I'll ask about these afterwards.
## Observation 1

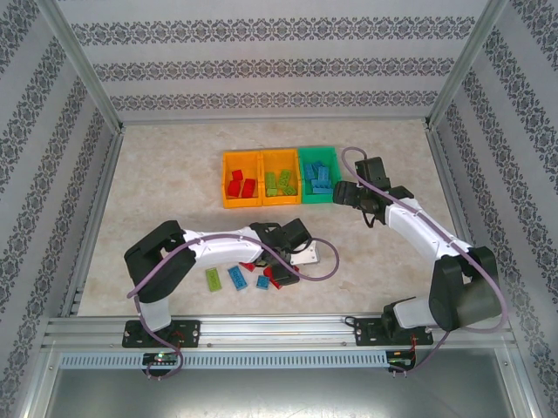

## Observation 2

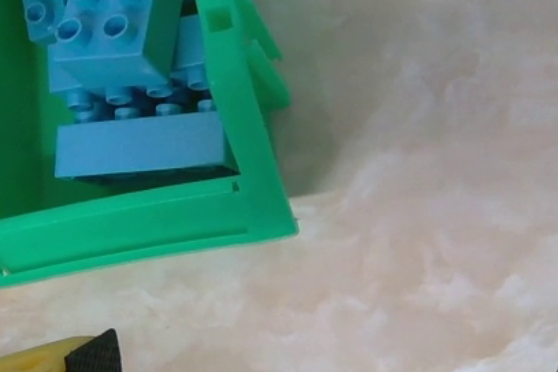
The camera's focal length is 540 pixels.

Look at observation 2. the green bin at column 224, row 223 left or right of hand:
left
